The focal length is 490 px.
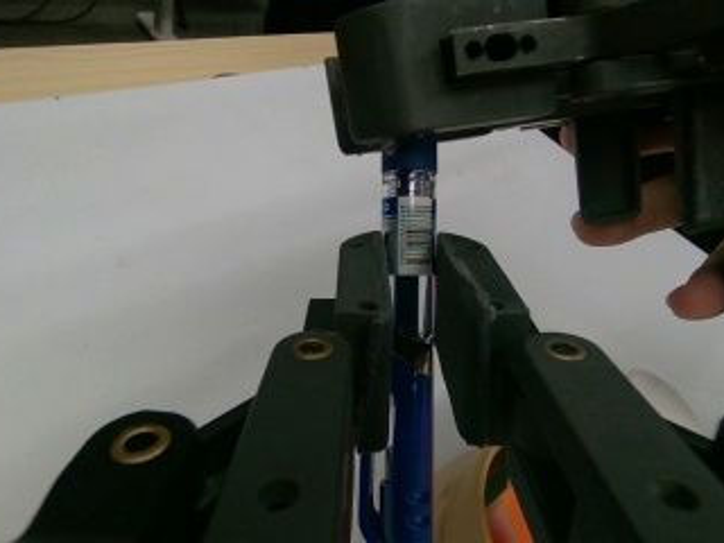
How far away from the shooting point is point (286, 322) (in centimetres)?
25.0

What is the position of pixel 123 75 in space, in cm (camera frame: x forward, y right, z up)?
(38.0, -18.3, 15.0)

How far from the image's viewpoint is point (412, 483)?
0.090 m

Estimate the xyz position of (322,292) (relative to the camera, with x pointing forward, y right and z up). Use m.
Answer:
(0.270, -0.021, -0.012)

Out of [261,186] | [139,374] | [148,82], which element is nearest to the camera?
[139,374]

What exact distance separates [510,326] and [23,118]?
32.2 cm

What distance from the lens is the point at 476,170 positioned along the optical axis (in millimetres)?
405

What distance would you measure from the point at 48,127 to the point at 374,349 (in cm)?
29.9

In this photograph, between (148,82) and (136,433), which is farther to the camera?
(148,82)

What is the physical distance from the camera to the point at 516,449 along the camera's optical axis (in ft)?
0.262

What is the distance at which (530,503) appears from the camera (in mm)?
75

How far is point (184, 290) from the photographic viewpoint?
24.5cm

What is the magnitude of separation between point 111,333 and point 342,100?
0.168 m

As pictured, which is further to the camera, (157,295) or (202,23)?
(202,23)

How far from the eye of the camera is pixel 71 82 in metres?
0.356

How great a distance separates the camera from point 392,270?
0.092 metres

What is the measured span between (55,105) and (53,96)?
0.045 m
